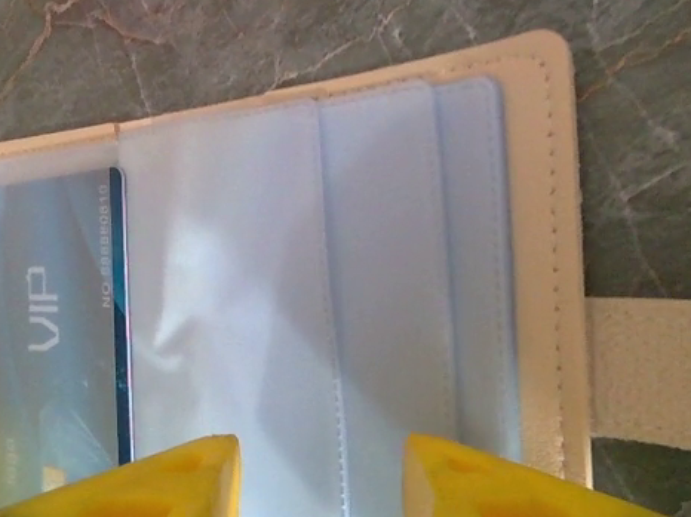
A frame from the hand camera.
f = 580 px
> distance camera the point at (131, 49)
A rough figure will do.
140 mm
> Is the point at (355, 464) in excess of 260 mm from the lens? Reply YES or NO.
NO
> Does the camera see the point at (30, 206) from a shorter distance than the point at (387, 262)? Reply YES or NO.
NO
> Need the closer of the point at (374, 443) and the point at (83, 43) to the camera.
the point at (374, 443)
